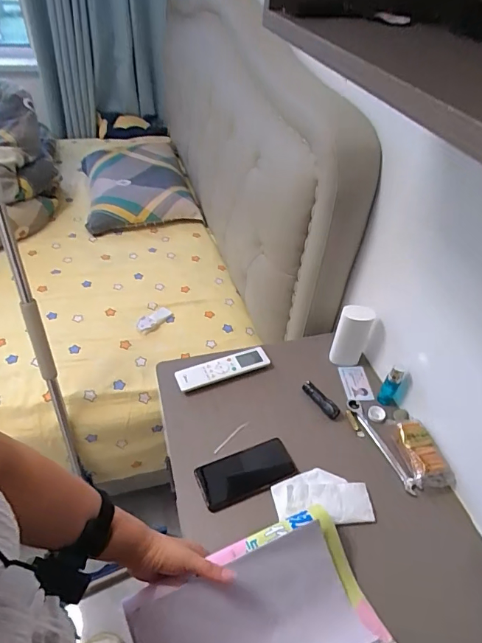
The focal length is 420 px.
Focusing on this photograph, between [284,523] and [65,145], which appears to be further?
[65,145]

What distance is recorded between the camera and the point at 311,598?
1.865 feet

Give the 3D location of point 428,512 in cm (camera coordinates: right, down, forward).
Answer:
(30.4, 30.8, 67.8)

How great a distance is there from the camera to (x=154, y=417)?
42.52 inches

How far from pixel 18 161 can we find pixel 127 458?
102.3 cm

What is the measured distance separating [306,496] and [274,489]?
5.2 centimetres

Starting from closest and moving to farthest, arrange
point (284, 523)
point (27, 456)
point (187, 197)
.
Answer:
1. point (27, 456)
2. point (284, 523)
3. point (187, 197)

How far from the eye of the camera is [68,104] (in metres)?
1.892

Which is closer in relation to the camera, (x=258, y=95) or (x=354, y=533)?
(x=354, y=533)

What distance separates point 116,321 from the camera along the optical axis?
4.012 ft

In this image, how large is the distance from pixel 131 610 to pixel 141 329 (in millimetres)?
773

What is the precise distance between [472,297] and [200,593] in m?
0.578

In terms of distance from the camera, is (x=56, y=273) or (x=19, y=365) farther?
(x=56, y=273)

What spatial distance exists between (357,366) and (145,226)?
932 mm

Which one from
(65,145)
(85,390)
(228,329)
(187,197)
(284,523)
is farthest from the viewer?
(65,145)

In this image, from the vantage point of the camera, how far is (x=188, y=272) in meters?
1.377

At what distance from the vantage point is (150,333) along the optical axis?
1203mm

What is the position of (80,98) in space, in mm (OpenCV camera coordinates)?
(-727, -1011, 1899)

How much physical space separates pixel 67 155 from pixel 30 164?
0.415 m

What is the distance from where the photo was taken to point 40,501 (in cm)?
45.3

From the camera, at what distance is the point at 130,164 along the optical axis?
1610 millimetres

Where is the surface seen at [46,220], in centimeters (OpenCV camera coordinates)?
(-69.2, -35.7, 148.5)

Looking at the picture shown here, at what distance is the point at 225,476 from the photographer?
2.304 feet
